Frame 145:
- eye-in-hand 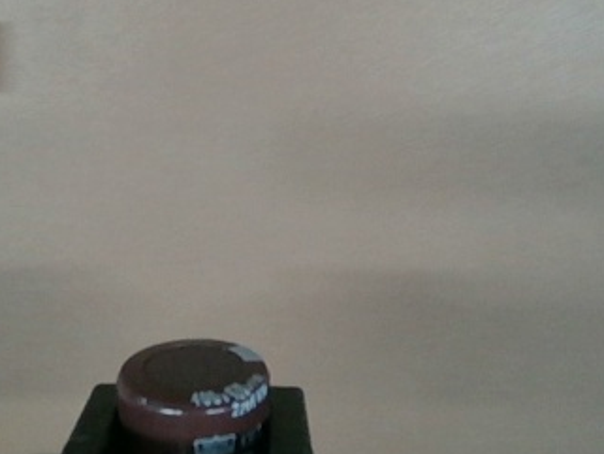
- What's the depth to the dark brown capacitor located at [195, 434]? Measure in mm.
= 130
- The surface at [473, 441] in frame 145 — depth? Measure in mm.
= 295
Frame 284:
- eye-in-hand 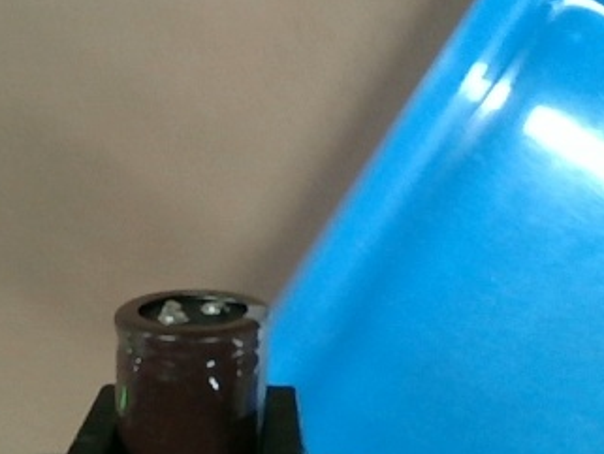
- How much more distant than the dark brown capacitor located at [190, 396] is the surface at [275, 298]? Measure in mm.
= 141
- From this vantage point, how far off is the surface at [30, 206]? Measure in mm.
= 262
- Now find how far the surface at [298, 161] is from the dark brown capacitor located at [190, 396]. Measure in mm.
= 143
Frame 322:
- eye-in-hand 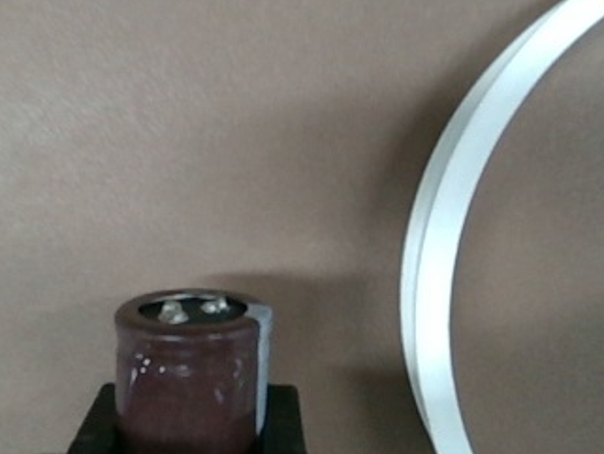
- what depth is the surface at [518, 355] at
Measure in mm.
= 177
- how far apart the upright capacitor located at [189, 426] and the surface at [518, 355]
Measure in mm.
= 85
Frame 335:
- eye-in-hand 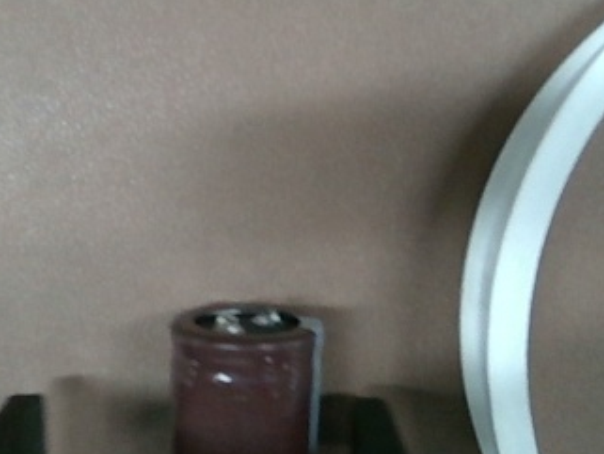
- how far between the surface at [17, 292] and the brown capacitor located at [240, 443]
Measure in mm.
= 65
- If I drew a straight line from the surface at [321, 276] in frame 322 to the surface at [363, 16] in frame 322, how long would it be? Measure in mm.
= 62
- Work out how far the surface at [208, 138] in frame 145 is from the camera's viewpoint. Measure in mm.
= 262
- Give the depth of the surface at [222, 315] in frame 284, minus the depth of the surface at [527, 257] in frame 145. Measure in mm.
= -147
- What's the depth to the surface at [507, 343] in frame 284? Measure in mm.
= 266
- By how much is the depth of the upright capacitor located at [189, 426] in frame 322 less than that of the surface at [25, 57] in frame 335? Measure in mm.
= 25
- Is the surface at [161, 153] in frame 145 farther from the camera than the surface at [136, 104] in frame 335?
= Yep.
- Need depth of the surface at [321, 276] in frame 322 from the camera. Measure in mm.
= 176
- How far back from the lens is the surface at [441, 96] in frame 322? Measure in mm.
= 170
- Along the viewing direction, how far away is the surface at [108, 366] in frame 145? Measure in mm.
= 276
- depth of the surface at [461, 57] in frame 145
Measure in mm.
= 264
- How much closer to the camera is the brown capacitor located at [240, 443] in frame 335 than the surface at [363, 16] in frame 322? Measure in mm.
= 39
